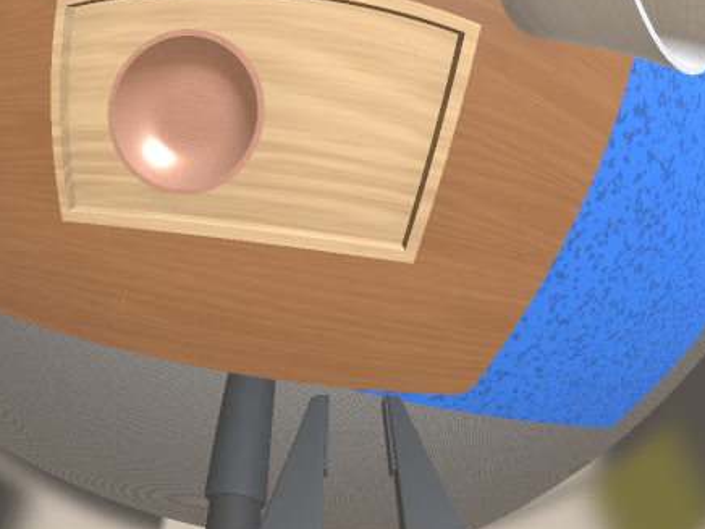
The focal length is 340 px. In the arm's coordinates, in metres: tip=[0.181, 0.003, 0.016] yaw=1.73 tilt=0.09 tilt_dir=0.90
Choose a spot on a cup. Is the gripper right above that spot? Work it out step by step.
Cup: pixel (587, 18)
Where the gripper would land: (338, 256)
Error right in the image ~ 0.084 m
Error up in the image ~ 0.144 m
Image right, in the arm's axes = (cos(yaw), sin(yaw)) = (cos(1.73), sin(1.73)) = (-0.159, 0.987)
Image up, in the arm's axes = (-sin(yaw), cos(yaw)) = (-0.987, -0.159)
Move = error right * image right + error up * image up = 0.084 * (-0.159, 0.987) + 0.144 * (-0.987, -0.159) = (-0.155, 0.060) m
Goal = tip + move = (0.181, 0.003) + (-0.155, 0.060) = (0.026, 0.063) m
Distance to move = sqrt((-0.155)**2 + 0.060**2) = 0.166 m
Lined up (within 0.02 m)? 0.166 >= 0.02, so no
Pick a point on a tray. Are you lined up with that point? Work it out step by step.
Tray: pixel (324, 120)
Where the gripper would land: (338, 256)
Error right in the image ~ -0.010 m
Error up in the image ~ 0.081 m
Image right, in the arm's axes = (cos(yaw), sin(yaw)) = (cos(1.73), sin(1.73)) = (-0.159, 0.987)
Image up, in the arm's axes = (-sin(yaw), cos(yaw)) = (-0.987, -0.159)
Move = error right * image right + error up * image up = -0.010 * (-0.159, 0.987) + 0.081 * (-0.987, -0.159) = (-0.078, -0.023) m
Goal = tip + move = (0.181, 0.003) + (-0.078, -0.023) = (0.103, -0.020) m
Distance to move = sqrt((-0.078)**2 + (-0.023)**2) = 0.081 m
Lined up (within 0.02 m)? 0.081 >= 0.02, so no
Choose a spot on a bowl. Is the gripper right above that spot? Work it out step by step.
Bowl: pixel (186, 112)
Where the gripper would land: (338, 256)
Error right in the image ~ -0.080 m
Error up in the image ~ 0.089 m
Image right, in the arm's axes = (cos(yaw), sin(yaw)) = (cos(1.73), sin(1.73)) = (-0.159, 0.987)
Image up, in the arm's axes = (-sin(yaw), cos(yaw)) = (-0.987, -0.159)
Move = error right * image right + error up * image up = -0.080 * (-0.159, 0.987) + 0.089 * (-0.987, -0.159) = (-0.075, -0.093) m
Goal = tip + move = (0.181, 0.003) + (-0.075, -0.093) = (0.106, -0.090) m
Distance to move = sqrt((-0.075)**2 + (-0.093)**2) = 0.119 m
Lined up (within 0.02 m)? 0.119 >= 0.02, so no
